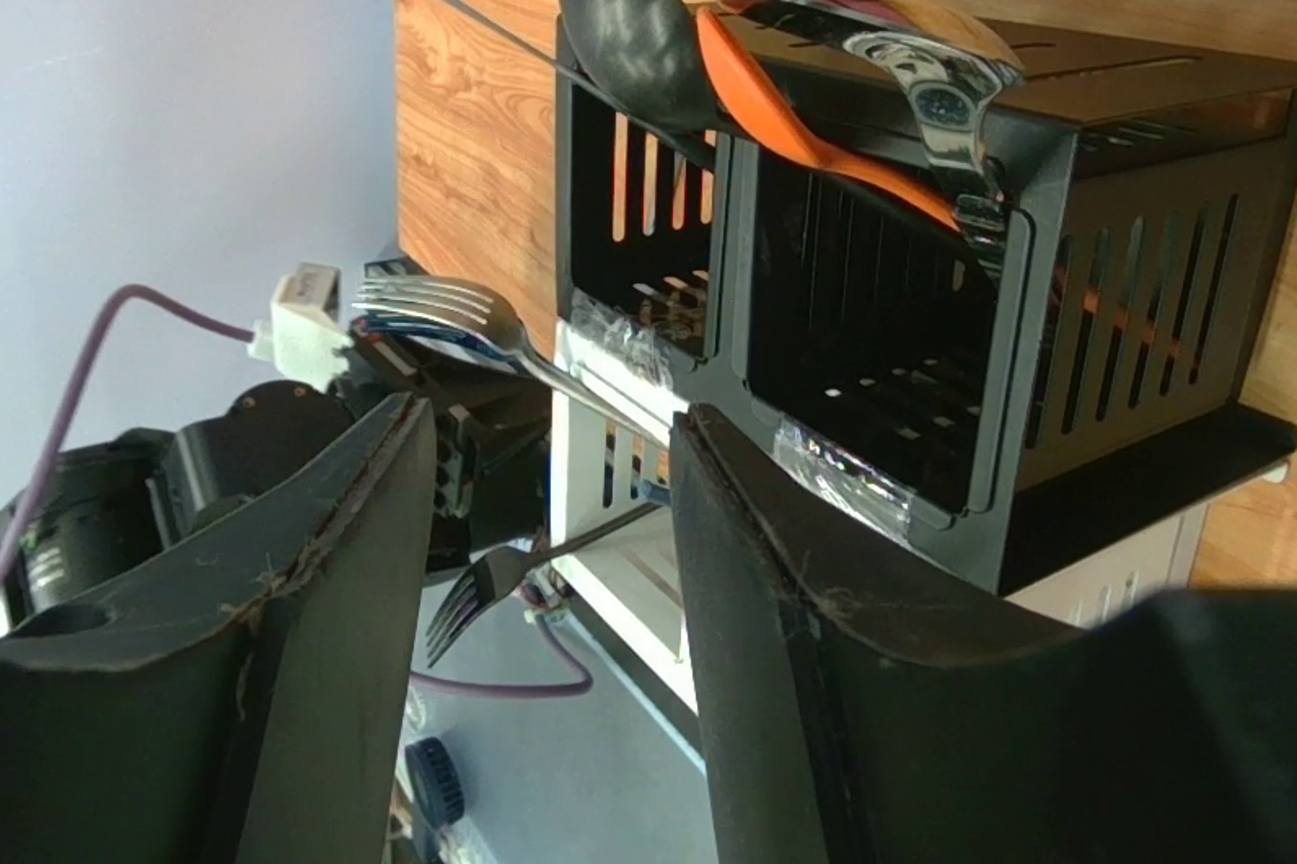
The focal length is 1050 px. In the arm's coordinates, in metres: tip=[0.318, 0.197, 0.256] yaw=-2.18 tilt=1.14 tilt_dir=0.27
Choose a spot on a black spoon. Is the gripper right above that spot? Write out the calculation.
Black spoon: pixel (633, 33)
Spot straight below the gripper: (1045, 286)
Error right in the image ~ -0.096 m
Error up in the image ~ 0.047 m
Image right, in the arm's axes = (cos(yaw), sin(yaw)) = (cos(-2.18), sin(-2.18)) = (-0.572, -0.820)
Image up, in the arm's axes = (-sin(yaw), cos(yaw)) = (0.820, -0.572)
Move = error right * image right + error up * image up = -0.096 * (-0.572, -0.820) + 0.047 * (0.820, -0.572) = (0.093, 0.052) m
Goal = tip + move = (0.318, 0.197) + (0.093, 0.052) = (0.411, 0.249) m
Distance to move = sqrt(0.093**2 + 0.052**2) = 0.107 m
Lined up (within 0.02 m)? 0.107 >= 0.02, so no
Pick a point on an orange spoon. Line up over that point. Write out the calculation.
Orange spoon: pixel (748, 93)
Spot straight below the gripper: (1045, 286)
Error right in the image ~ -0.056 m
Error up in the image ~ 0.034 m
Image right, in the arm's axes = (cos(yaw), sin(yaw)) = (cos(-2.18), sin(-2.18)) = (-0.572, -0.820)
Image up, in the arm's axes = (-sin(yaw), cos(yaw)) = (0.820, -0.572)
Move = error right * image right + error up * image up = -0.056 * (-0.572, -0.820) + 0.034 * (0.820, -0.572) = (0.060, 0.026) m
Goal = tip + move = (0.318, 0.197) + (0.060, 0.026) = (0.378, 0.223) m
Distance to move = sqrt(0.060**2 + 0.026**2) = 0.065 m
Lined up before the move (within 0.02 m)? 0.065 >= 0.02, so no
